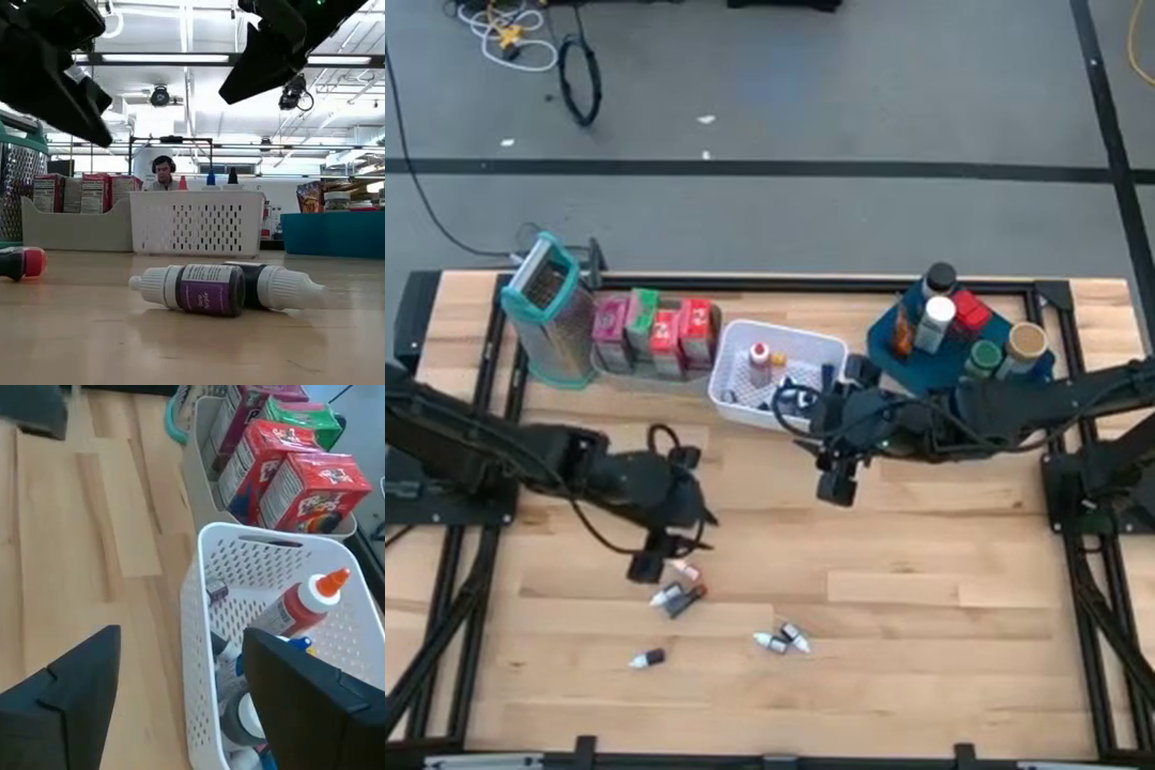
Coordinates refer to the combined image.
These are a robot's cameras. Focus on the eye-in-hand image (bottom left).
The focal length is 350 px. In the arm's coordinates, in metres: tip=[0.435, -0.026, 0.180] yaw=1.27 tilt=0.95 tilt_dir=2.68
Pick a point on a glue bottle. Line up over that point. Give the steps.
Glue bottle: pixel (300, 604)
Where the gripper would land: (117, 734)
Error right in the image ≈ 0.127 m
Error up in the image ≈ 0.086 m
Image right, in the arm's axes = (cos(yaw), sin(yaw)) = (cos(1.27), sin(1.27)) = (0.296, 0.955)
Image up, in the arm's axes = (-sin(yaw), cos(yaw)) = (-0.955, 0.296)
Move = error right × image right + error up × image up = 0.127 × (0.296, 0.955) + 0.086 × (-0.955, 0.296) = (-0.045, 0.147) m
Target = tip + move = (0.435, -0.026) + (-0.045, 0.147) = (0.390, 0.121) m
Length of the move = √((-0.045)² + 0.147²) = 0.154 m
Lined up to begin with (within 0.02 m)? 0.154 ≥ 0.02, so no
